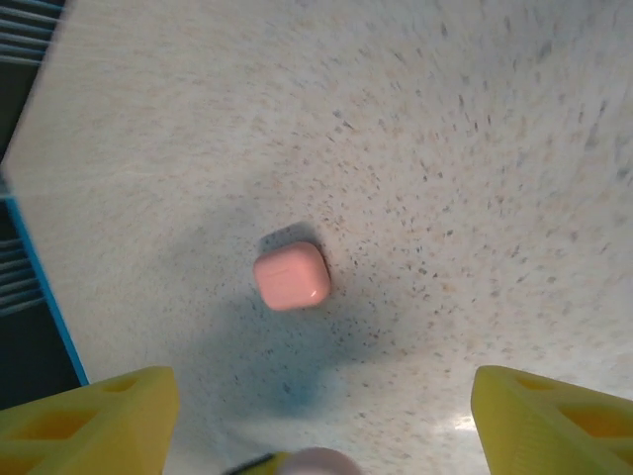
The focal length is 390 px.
distance camera the spot at pixel x=50, y=21
Answer: 0.402 m.
At what distance from the camera does the charging case at x=292, y=276 appear?
Answer: 0.256 m.
Are the camera and the spot at pixel x=289, y=372 separated by more than 0.7 m?
Answer: No.
